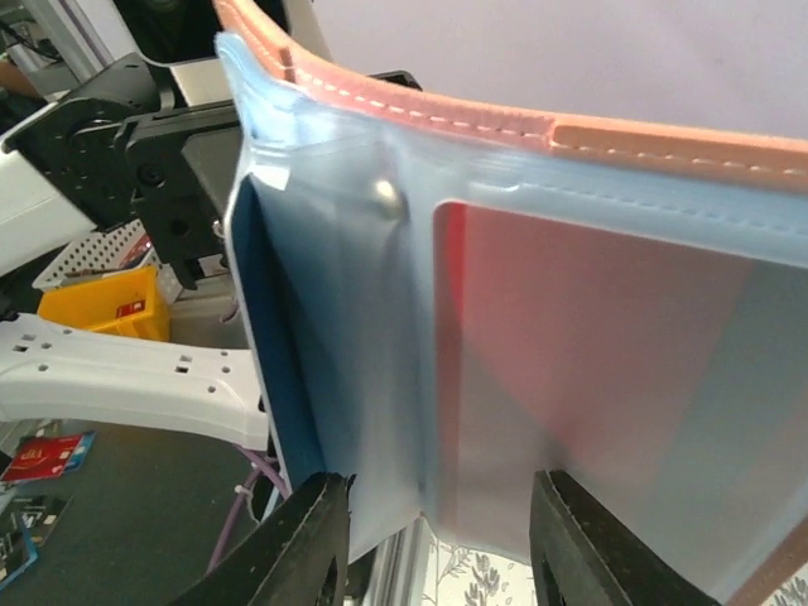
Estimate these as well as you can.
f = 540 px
**Question:** Find the offset of the tan outer cover at (758, 169) from the fingertip point, expressed in the gripper frame.
A. 0.034 m left / 0.060 m up / 0.011 m back B. 0.034 m right / 0.060 m up / 0.011 m back C. 0.034 m left / 0.060 m down / 0.011 m back D. 0.034 m right / 0.060 m down / 0.011 m back
**Answer:** B

